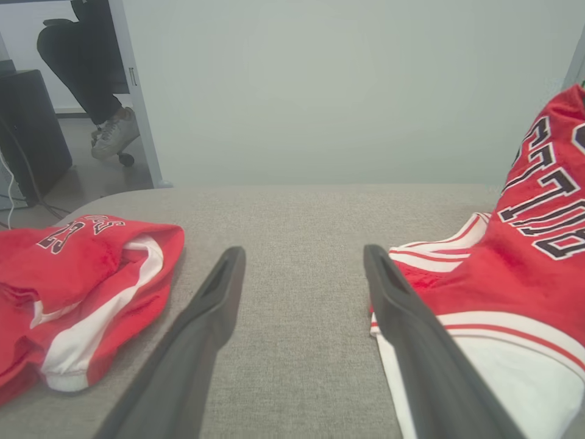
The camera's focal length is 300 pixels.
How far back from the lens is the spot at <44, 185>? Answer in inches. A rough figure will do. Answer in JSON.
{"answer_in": 55}

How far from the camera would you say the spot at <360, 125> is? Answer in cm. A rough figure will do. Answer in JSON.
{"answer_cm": 72}

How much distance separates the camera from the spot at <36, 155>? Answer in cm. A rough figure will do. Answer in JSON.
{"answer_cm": 134}

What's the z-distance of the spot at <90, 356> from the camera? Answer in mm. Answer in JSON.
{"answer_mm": 182}

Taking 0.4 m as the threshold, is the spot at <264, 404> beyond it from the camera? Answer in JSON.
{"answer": false}

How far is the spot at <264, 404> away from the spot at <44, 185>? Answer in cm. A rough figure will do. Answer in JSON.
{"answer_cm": 165}

